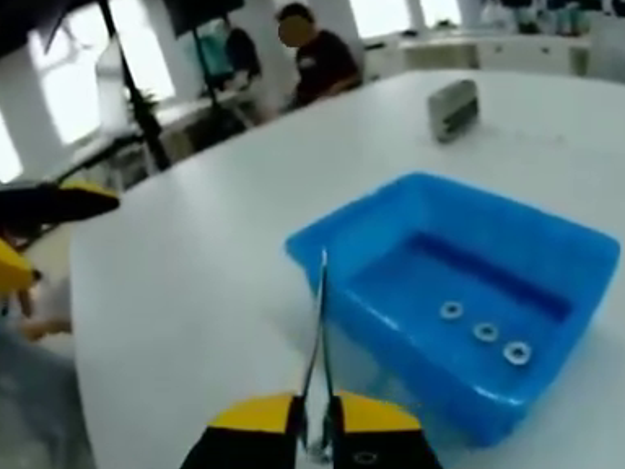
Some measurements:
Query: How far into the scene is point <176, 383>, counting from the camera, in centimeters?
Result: 20cm
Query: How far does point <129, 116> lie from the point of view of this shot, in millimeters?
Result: 687mm
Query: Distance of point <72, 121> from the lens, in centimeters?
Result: 311cm
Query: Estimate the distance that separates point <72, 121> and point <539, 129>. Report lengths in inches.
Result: 168in
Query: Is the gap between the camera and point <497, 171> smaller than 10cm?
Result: no
